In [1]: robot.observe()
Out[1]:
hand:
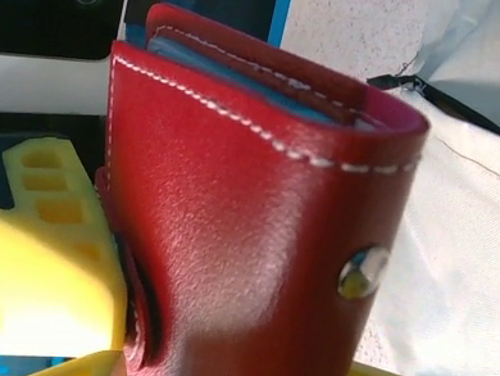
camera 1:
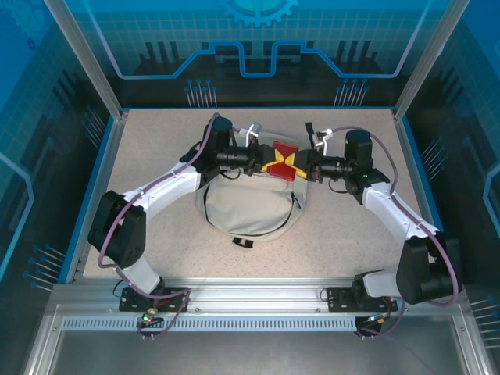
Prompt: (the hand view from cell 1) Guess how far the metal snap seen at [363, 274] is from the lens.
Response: 5.6 centimetres

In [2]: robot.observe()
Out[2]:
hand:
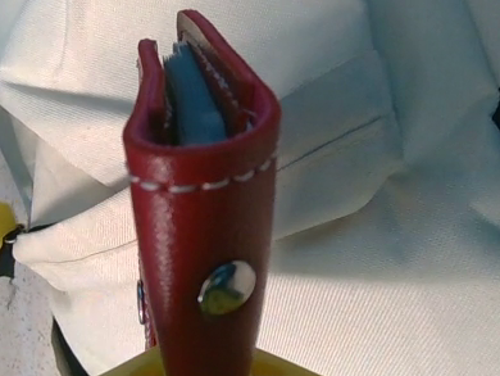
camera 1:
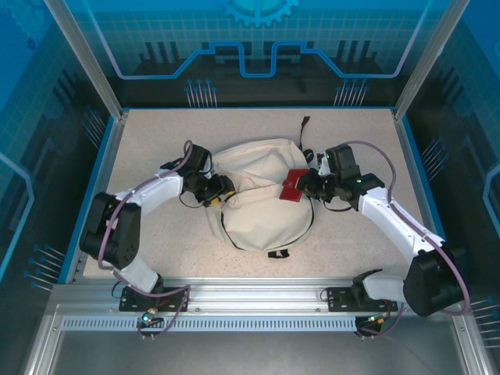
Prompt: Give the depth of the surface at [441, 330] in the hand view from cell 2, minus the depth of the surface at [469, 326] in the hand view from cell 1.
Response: -13.4 centimetres

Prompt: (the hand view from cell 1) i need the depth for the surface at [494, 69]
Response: 25.9 centimetres

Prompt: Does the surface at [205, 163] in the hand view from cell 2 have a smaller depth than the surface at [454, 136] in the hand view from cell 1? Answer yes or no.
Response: yes

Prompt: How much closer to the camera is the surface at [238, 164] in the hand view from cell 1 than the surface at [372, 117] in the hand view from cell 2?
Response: 9.4 centimetres

